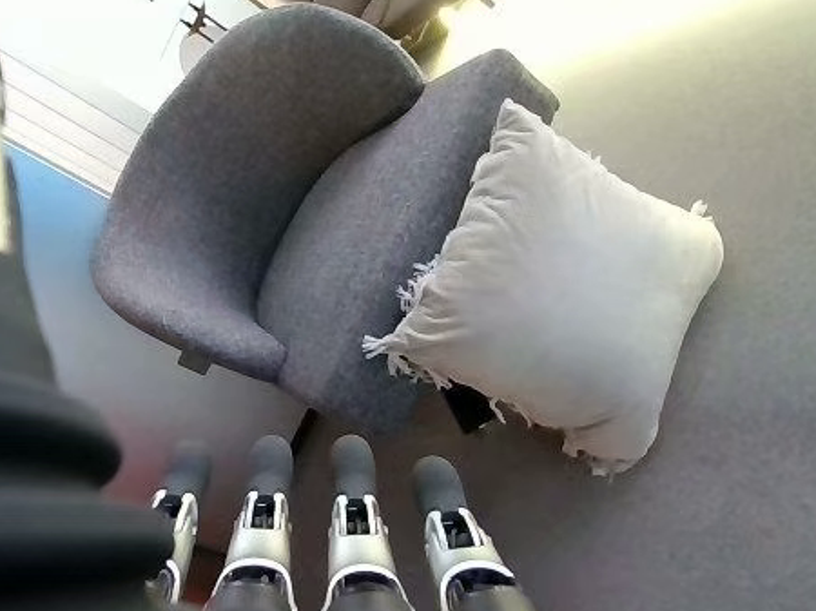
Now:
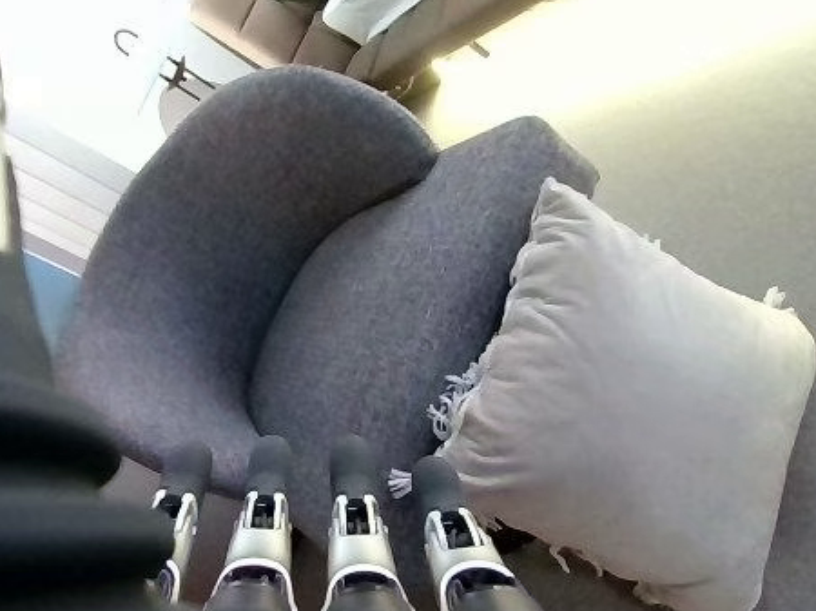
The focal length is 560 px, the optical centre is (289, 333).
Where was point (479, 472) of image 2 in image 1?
[431, 331]
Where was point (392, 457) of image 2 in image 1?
[366, 327]
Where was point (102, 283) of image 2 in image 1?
[130, 203]
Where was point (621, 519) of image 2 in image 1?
[540, 368]
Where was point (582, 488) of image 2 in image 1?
[510, 342]
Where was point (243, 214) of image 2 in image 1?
[255, 144]
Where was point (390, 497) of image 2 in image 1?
[363, 358]
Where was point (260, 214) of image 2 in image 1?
[269, 144]
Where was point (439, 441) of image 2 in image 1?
[404, 313]
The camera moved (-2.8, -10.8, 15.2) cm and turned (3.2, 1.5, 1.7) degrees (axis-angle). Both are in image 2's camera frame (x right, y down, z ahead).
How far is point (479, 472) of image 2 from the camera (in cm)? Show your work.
Same point in image 1: (431, 331)
Lens distortion: small
Corrected for the turn = (431, 331) rotated by (-3.2, -1.5, -1.7) degrees = (416, 358)
Disparity in y = 358 - 472 = -114 px
Pixels from centre = 358 - 333 = 25 px
Depth = (focal length × move down - pixels from centre × move ahead) / disparity = (560 × (-10.8) - 25 × 15.2) / (-114) = (-6048 - 380) / (-114) = -6428 / (-114) = 56.4 cm
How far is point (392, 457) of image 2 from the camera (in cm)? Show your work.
Same point in image 1: (366, 327)
Lens distortion: small
Corrected for the turn = (366, 327) rotated by (-3.2, -1.5, -1.7) degrees = (351, 356)
Disparity in y = 356 - 457 = -101 px
Pixels from centre = 356 - 333 = 23 px
Depth = (focal length × move down - pixels from centre × move ahead) / disparity = (560 × (-10.8) - 23 × 15.2) / (-101) = (-6048 - 349.6) / (-101) = -6397.6 / (-101) = 63.3 cm
